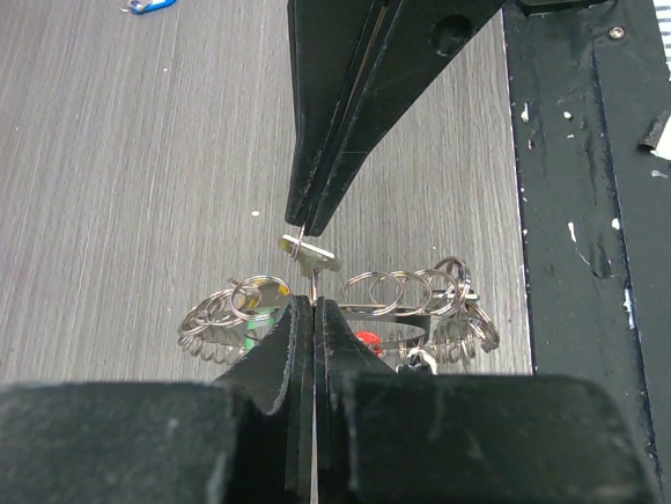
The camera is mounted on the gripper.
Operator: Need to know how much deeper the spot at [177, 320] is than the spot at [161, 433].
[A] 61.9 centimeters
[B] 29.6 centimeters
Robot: [B] 29.6 centimeters
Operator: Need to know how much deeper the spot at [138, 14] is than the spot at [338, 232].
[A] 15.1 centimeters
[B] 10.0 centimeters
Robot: [B] 10.0 centimeters
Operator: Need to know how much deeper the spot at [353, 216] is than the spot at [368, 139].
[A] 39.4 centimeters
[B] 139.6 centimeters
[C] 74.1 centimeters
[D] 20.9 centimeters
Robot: [D] 20.9 centimeters
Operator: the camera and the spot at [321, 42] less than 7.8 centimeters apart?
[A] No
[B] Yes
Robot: [A] No
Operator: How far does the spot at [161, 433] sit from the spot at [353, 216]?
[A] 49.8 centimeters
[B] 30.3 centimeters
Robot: [B] 30.3 centimeters
